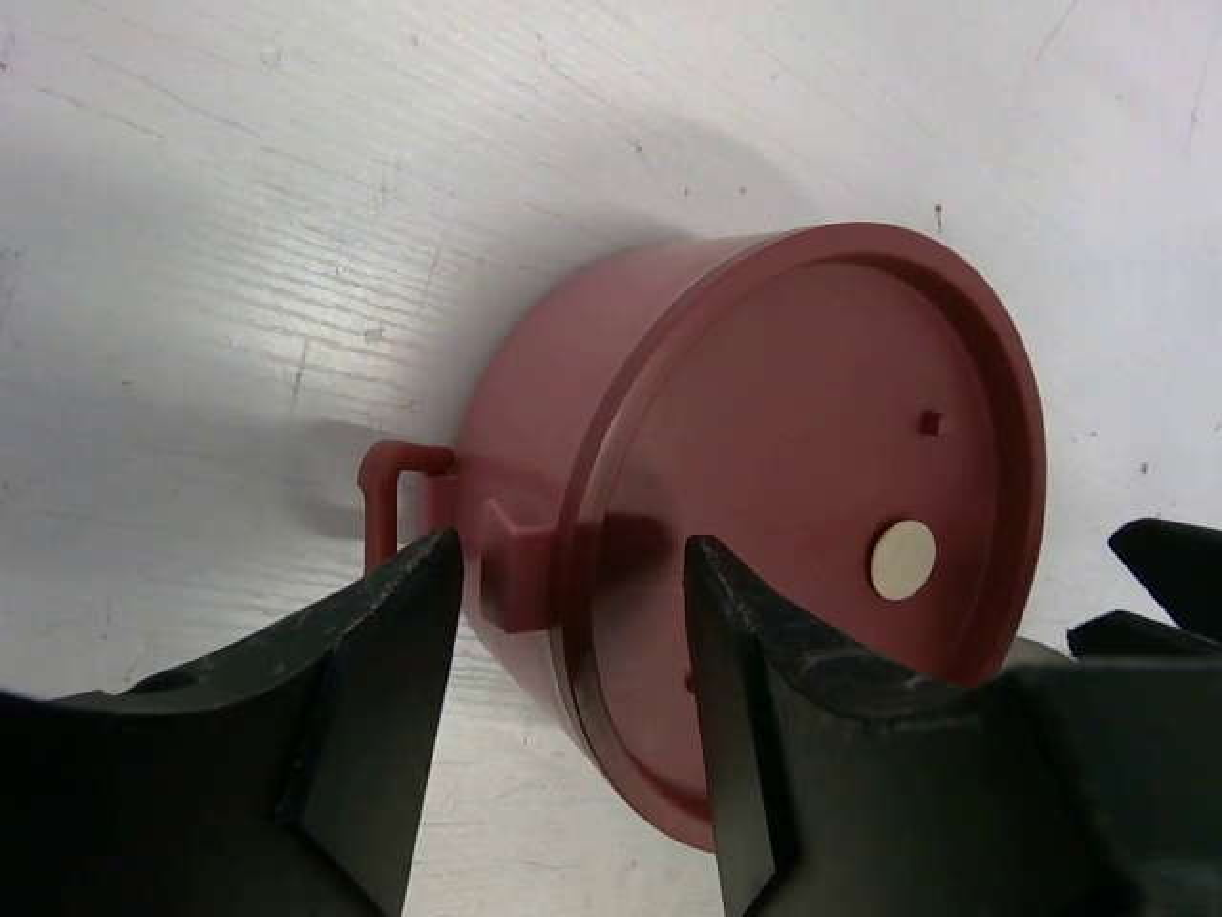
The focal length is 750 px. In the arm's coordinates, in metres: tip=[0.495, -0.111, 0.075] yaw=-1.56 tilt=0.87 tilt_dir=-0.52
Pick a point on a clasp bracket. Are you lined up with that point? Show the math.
Clasp bracket: pixel (512, 562)
Where the gripper would land if lowered straight down: (569, 550)
Offset right in the picture ≈ -0.015 m
Offset up in the picture ≈ 0.002 m
Picture right, in the arm's axes = (cos(yaw), sin(yaw)) = (cos(-1.56), sin(-1.56)) = (0.011, -1.000)
Picture up, in the arm's axes = (-sin(yaw), cos(yaw)) = (1.000, 0.011)
Move = offset right × picture right + offset up × picture up = -0.015 × (0.011, -1.000) + 0.002 × (1.000, 0.011) = (0.002, 0.015) m
Goal = tip + move = (0.495, -0.111) + (0.002, 0.015) = (0.497, -0.096) m
Length of the move = √(0.002² + 0.015²) = 0.015 m
Lined up (within 0.02 m)? 0.015 < 0.02, so yes
